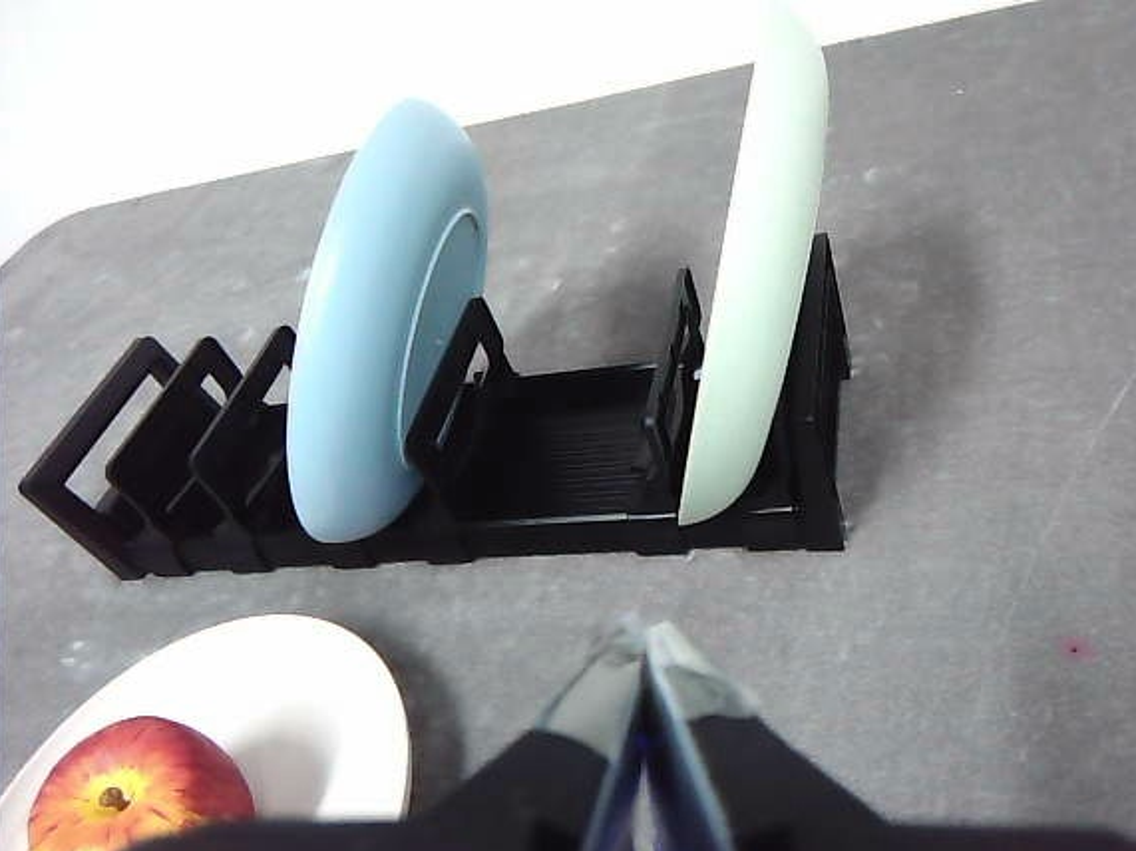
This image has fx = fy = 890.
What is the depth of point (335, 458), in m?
0.341
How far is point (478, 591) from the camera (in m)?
0.426
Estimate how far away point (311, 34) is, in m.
0.759
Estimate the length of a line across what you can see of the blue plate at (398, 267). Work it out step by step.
True size ≈ 18.4 cm
Opposite edges: (318, 540), (446, 115)
Size in pixels = √((446 - 318)² + (540 - 115)²) = 444 px
